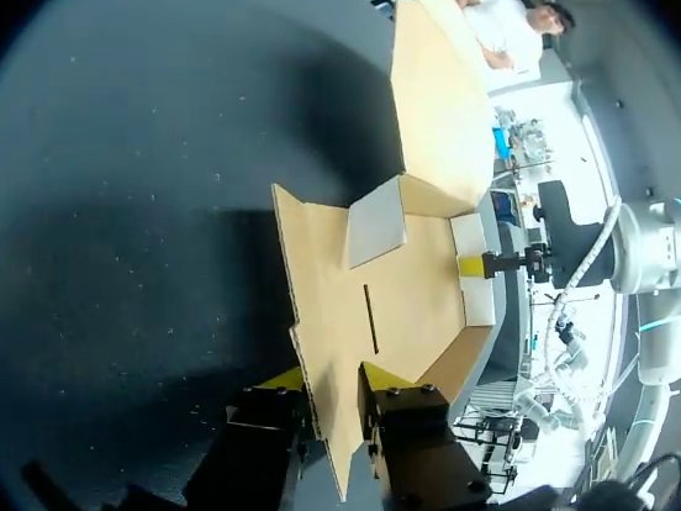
Say which is nearer to the lens: the spot at pixel x=304, y=480 or the spot at pixel x=413, y=217. Tell me briefly.
The spot at pixel x=304, y=480 is nearer the lens.

What is the depth value of the spot at pixel x=276, y=324? Tell me briefly.
The camera is 11.1 centimetres from the spot at pixel x=276, y=324.

Under 15 centimetres from the camera, the spot at pixel x=154, y=421? (yes/no)
Yes.

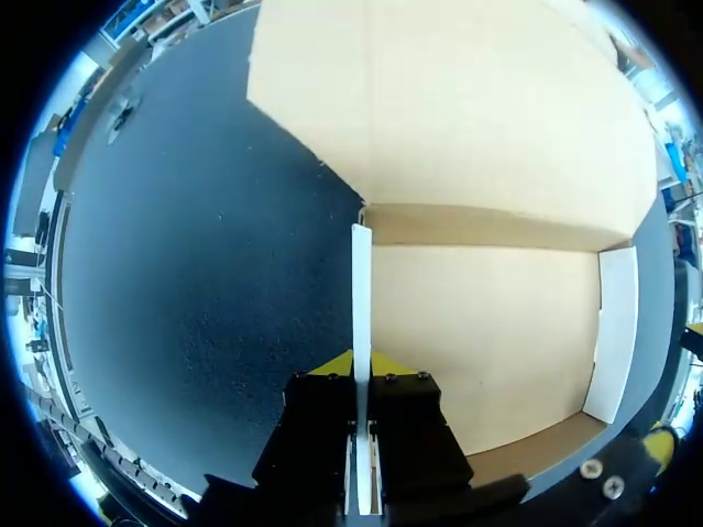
What is the depth value of the spot at pixel x=474, y=413? Tell me briefly.
The camera is 10.7 centimetres from the spot at pixel x=474, y=413.

Under 5 centimetres from the camera, the spot at pixel x=314, y=210? (yes/no)
No.

